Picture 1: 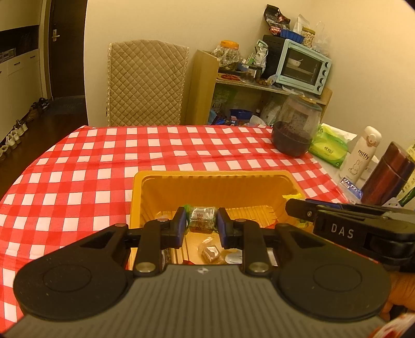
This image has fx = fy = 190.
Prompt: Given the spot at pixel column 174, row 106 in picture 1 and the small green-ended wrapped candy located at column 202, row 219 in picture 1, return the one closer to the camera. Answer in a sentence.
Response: Looking at the spot at pixel column 174, row 106 in picture 1 and the small green-ended wrapped candy located at column 202, row 219 in picture 1, what sits nearer the lens is the small green-ended wrapped candy located at column 202, row 219 in picture 1.

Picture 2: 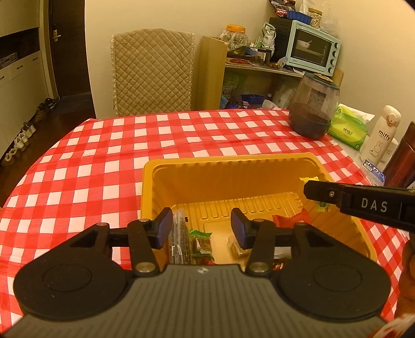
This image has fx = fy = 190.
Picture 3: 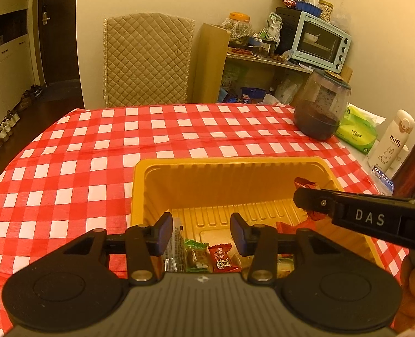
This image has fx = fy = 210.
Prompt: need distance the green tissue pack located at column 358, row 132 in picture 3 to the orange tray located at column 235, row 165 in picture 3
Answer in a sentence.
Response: The green tissue pack located at column 358, row 132 in picture 3 and the orange tray located at column 235, row 165 in picture 3 sit about 46.9 centimetres from each other.

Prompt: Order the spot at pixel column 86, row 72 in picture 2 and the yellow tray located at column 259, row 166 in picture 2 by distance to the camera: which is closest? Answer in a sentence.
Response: Depth-wise, of the spot at pixel column 86, row 72 in picture 2 and the yellow tray located at column 259, row 166 in picture 2, the nearer is the yellow tray located at column 259, row 166 in picture 2.

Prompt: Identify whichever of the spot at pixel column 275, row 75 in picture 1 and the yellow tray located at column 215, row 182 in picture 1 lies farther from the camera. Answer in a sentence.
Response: Of the two, the spot at pixel column 275, row 75 in picture 1 and the yellow tray located at column 215, row 182 in picture 1, the farther is the spot at pixel column 275, row 75 in picture 1.

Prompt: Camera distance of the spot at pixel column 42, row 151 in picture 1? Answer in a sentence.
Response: The spot at pixel column 42, row 151 in picture 1 is at a depth of 141.0 centimetres.

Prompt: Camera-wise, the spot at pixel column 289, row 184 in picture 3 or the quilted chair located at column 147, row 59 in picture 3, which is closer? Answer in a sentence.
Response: Out of the spot at pixel column 289, row 184 in picture 3 and the quilted chair located at column 147, row 59 in picture 3, closest to the camera is the spot at pixel column 289, row 184 in picture 3.

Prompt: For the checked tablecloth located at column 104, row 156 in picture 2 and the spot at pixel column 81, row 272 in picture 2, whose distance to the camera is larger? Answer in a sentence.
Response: Of the checked tablecloth located at column 104, row 156 in picture 2 and the spot at pixel column 81, row 272 in picture 2, the more distant from the viewpoint is the checked tablecloth located at column 104, row 156 in picture 2.

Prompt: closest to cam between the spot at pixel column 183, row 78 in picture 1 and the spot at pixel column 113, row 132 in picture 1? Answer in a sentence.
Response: Depth-wise, of the spot at pixel column 183, row 78 in picture 1 and the spot at pixel column 113, row 132 in picture 1, the nearer is the spot at pixel column 113, row 132 in picture 1.

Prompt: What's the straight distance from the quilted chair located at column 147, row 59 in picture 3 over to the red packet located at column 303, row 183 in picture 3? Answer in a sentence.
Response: The segment joining the quilted chair located at column 147, row 59 in picture 3 and the red packet located at column 303, row 183 in picture 3 has a length of 93.1 centimetres.

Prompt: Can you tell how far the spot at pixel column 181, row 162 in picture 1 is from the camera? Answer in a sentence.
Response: The spot at pixel column 181, row 162 in picture 1 is at a depth of 40.8 centimetres.

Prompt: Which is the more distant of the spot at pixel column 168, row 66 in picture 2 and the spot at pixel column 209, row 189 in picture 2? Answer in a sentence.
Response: Measured from the camera, the farther of the spot at pixel column 168, row 66 in picture 2 and the spot at pixel column 209, row 189 in picture 2 is the spot at pixel column 168, row 66 in picture 2.

